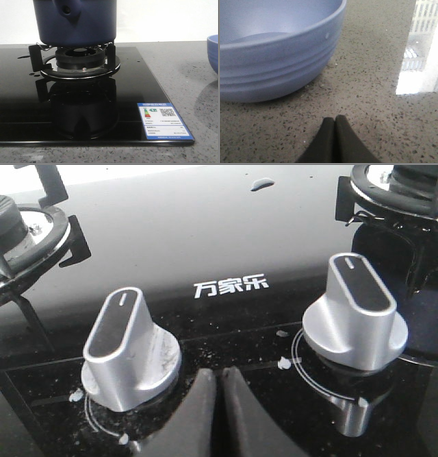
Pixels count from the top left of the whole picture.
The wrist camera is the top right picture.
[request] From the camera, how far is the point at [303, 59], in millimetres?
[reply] 135
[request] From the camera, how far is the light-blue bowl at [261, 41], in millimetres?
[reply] 109
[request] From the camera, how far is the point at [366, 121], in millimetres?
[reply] 161
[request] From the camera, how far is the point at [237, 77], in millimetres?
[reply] 123
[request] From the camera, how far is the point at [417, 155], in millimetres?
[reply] 138
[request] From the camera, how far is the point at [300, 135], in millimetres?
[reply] 153
